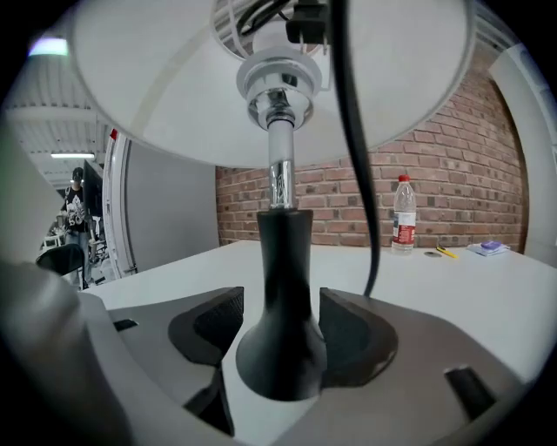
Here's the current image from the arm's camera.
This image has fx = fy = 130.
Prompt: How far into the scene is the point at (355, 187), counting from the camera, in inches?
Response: 19.8

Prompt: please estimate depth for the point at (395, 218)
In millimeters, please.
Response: 298

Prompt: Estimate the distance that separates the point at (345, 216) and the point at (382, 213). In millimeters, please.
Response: 158

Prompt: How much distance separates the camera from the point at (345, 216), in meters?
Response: 0.532

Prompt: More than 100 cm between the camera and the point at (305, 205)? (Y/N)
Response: N

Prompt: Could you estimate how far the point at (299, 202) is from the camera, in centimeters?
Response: 61.1

